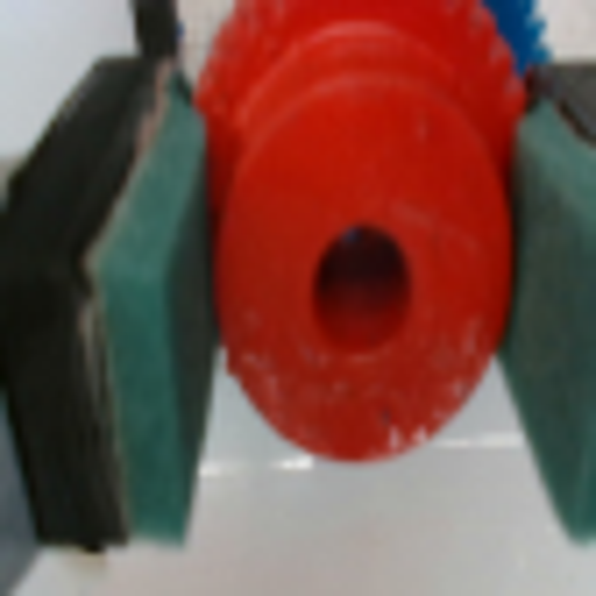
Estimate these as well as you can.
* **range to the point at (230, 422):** 385 mm
